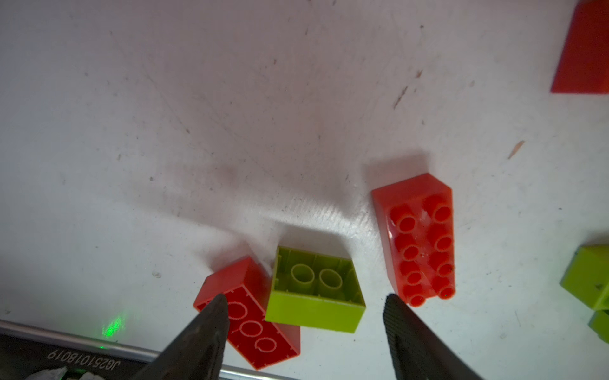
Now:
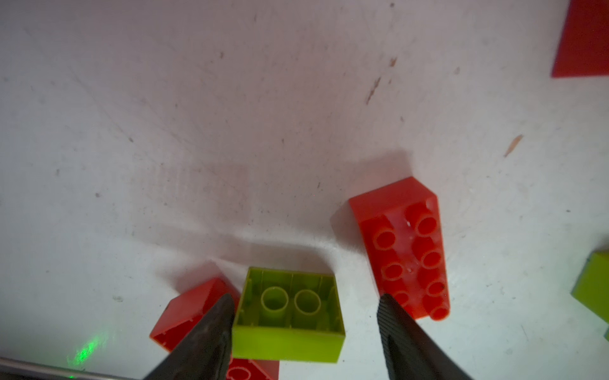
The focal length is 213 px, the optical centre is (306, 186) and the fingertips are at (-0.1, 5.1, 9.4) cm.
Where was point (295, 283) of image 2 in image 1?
[317, 264]
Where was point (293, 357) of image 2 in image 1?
[317, 323]
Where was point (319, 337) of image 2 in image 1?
[343, 307]
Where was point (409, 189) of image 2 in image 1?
[426, 182]
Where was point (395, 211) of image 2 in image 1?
[415, 200]
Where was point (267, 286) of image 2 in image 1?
[295, 263]
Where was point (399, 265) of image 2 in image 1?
[416, 247]
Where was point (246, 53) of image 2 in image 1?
[296, 61]
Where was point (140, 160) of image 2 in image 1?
[193, 149]
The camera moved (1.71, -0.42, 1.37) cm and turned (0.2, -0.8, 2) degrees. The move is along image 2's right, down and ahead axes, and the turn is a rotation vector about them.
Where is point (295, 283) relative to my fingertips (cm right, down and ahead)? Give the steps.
Same point in image 1: (317, 264)
Lens distortion: small
With the camera's turn undone = (317, 264) rotated by (-0.2, 0.8, -2) degrees = (323, 264)
Shift in x = 323 - 295 = 28 px
Pixels from centre = 323 - 306 = 17 px
Depth = (focal length · move right - pixels from centre · move ahead) / shift = (213 · 1.71 - 17 · 1.37) / 28 = (364.23 - 23.29) / 28 = 340.94 / 28 = 12.2 cm
Right of the camera ≈ -0.6 cm
Down from the camera ≈ 5.2 cm
From the fingertips = (right, down, depth) - fingertips = (-0.6, 5.2, 12.2) - (-0.1, 5.1, 9.4) = (-0.5, 0.1, 2.8) cm
Between the fingers? no
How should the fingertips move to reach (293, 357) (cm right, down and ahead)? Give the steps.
Same point in image 1: (317, 323)
Lens distortion: small
With the camera's turn undone = (317, 323) rotated by (-0.2, 0.8, -2) degrees = (325, 324)
Shift in y = 324 - 357 = -33 px
Pixels from centre = 324 - 186 = 138 px
Depth = (focal length · move down - pixels from centre · move ahead) / shift = (213 · (-0.42) - 138 · 1.37) / (-33) = (-89.46 - 189.06) / (-33) = -278.52 / (-33) = 8.4 cm
Right of the camera ≈ -0.5 cm
Down from the camera ≈ 6.3 cm
From the fingertips = (right, down, depth) - fingertips = (-0.5, 6.3, 8.4) - (-0.1, 5.1, 9.4) = (-0.4, 1.2, -1.0) cm
Between the fingers? yes
